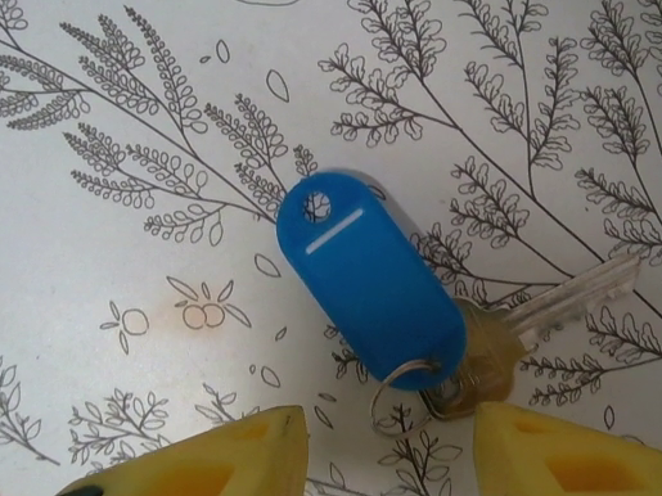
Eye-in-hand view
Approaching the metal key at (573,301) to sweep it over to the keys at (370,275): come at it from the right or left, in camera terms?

right

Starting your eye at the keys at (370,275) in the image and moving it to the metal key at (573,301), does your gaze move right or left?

right

